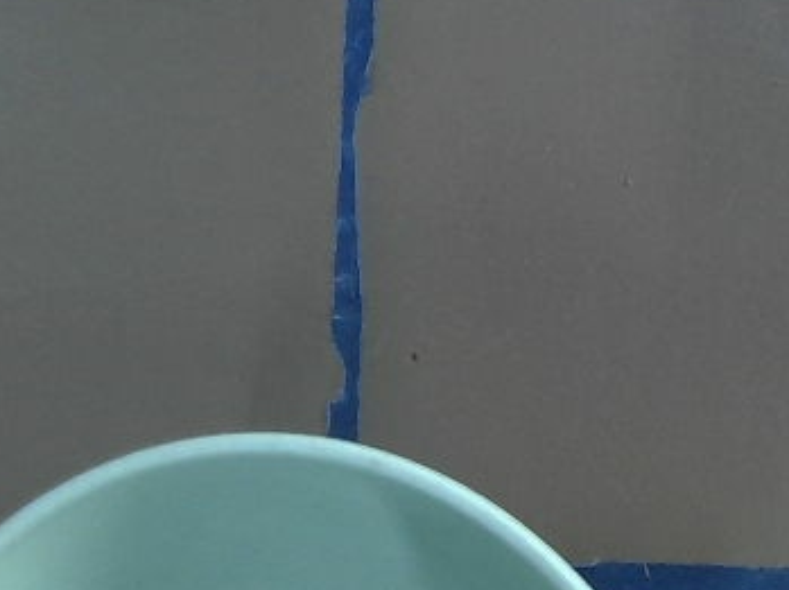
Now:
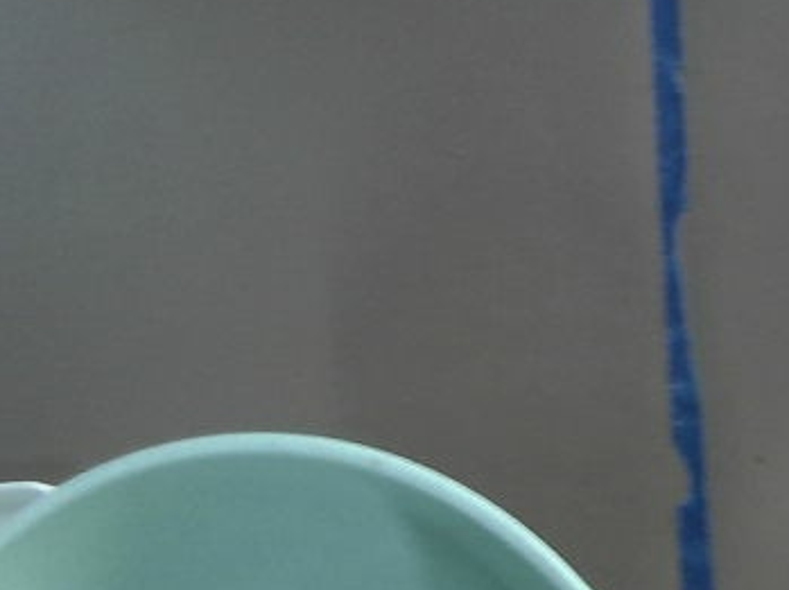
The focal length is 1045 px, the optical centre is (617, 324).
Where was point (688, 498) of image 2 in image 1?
[341, 395]
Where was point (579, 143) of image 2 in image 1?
[269, 18]
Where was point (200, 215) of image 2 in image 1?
out of view
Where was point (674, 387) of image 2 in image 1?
[339, 279]
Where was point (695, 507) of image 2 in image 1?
[346, 404]
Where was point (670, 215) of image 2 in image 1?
[351, 98]
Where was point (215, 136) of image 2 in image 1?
out of view
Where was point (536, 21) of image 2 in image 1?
out of view
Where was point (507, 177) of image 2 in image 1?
[195, 50]
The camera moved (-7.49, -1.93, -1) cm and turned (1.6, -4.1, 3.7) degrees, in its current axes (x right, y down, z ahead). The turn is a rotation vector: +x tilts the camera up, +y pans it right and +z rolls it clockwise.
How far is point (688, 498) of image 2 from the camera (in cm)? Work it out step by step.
In image 1: (341, 395)
Lens distortion: small
Without the rotation = (341, 395) rotated by (-1.6, 4.1, -3.7) degrees = (425, 438)
Shift in x = 425 - 688 = -263 px
Pixels from centre = 425 - 617 = -192 px
Depth = (focal length * move right - pixels from centre * move ahead) / shift = (1045 * (-7.49) - (-192) * (-1)) / (-263) = (-7827.05 - 192) / (-263) = -8019.05 / (-263) = 30.5 cm
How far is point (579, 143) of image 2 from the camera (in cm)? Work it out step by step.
In image 1: (269, 18)
Lens distortion: small
Without the rotation = (269, 18) rotated by (-1.6, 4.1, -3.7) degrees = (335, 76)
Shift in x = 335 - 579 = -244 px
Pixels from centre = 335 - 617 = -282 px
Depth = (focal length * move right - pixels from centre * move ahead) / shift = (1045 * (-7.49) - (-282) * (-1)) / (-244) = (-7827.05 - 282) / (-244) = -8109.05 / (-244) = 33.2 cm
